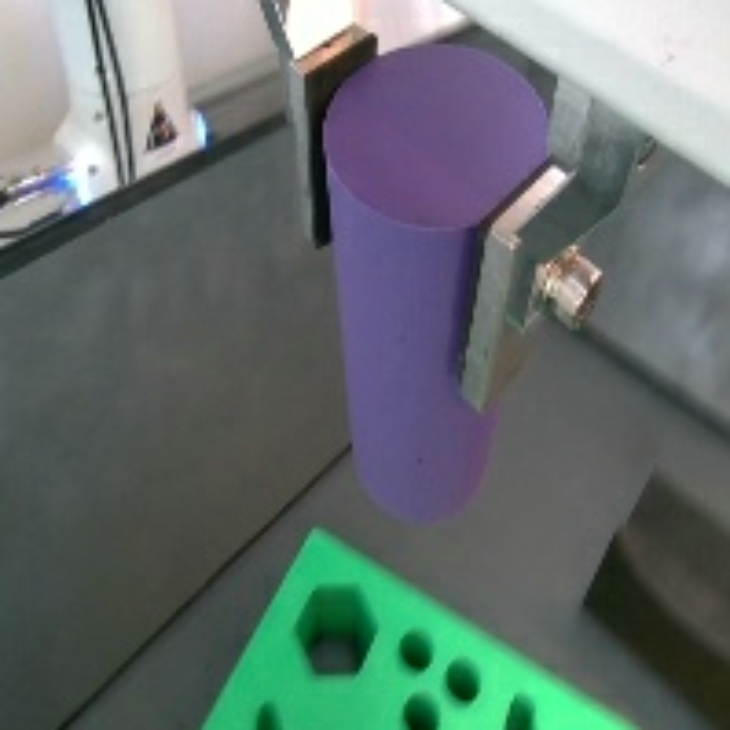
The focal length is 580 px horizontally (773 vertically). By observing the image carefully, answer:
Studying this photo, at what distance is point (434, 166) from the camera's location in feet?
0.411

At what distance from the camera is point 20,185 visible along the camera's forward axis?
24.30 inches

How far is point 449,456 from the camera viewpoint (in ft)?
0.539

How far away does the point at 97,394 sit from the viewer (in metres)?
0.393

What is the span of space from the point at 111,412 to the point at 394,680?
0.234 meters

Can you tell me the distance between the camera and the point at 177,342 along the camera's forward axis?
427 mm

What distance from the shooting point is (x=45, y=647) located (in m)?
0.363

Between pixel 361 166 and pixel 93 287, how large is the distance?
12.93 inches

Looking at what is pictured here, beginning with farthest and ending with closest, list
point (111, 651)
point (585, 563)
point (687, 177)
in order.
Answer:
1. point (687, 177)
2. point (585, 563)
3. point (111, 651)

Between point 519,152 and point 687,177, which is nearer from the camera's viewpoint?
point 519,152

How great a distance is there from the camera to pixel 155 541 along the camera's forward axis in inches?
16.02

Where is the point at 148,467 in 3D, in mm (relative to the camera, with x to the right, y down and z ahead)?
(-154, 55, 408)

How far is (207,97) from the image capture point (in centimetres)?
91.9

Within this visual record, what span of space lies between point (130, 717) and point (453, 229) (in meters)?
0.368

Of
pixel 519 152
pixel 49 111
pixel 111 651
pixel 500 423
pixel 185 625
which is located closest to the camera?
pixel 519 152

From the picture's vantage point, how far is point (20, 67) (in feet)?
2.565

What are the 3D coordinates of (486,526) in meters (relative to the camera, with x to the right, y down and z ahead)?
(0.100, 0.101, 0.471)

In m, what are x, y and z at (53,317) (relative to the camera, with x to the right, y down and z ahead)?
(-0.206, -0.024, 0.382)

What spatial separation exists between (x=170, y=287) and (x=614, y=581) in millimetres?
358

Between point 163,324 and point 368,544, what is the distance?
202 millimetres

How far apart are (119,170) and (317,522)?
1.071 feet

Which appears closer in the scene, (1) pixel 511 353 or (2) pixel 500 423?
(1) pixel 511 353

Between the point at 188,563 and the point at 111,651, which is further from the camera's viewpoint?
the point at 188,563
